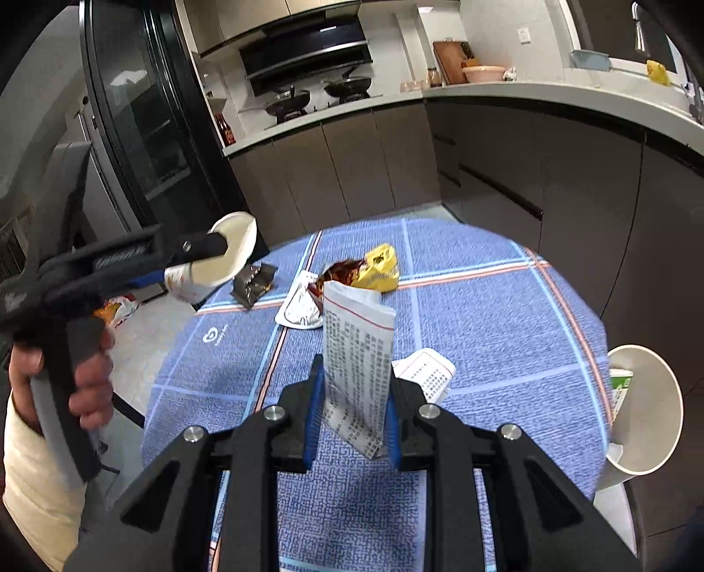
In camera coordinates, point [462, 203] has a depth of 52.6in.
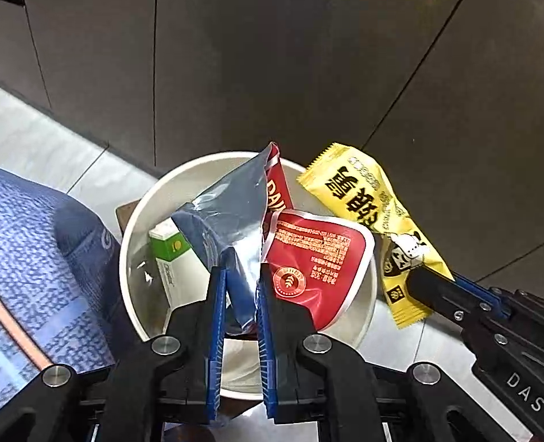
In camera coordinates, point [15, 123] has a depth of 29.5in.
